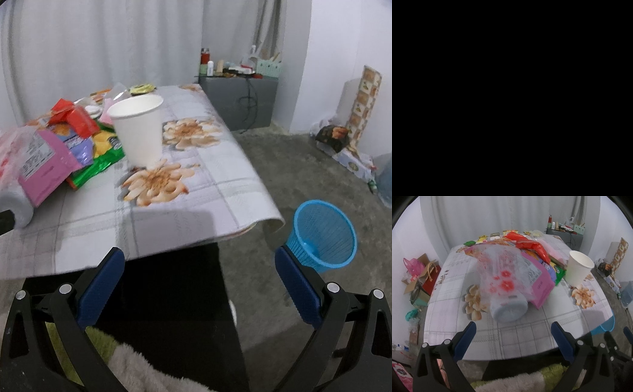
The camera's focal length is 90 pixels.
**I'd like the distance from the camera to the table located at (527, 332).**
Seen from the camera, the table located at (527, 332) lies at a depth of 16.7 cm.

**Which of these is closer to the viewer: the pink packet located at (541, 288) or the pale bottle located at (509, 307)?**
Of the pink packet located at (541, 288) and the pale bottle located at (509, 307), the lower depth value goes to the pale bottle.

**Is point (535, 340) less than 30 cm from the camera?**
yep

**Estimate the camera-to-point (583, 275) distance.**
Looking through the camera, point (583, 275) is about 17.2 cm away.

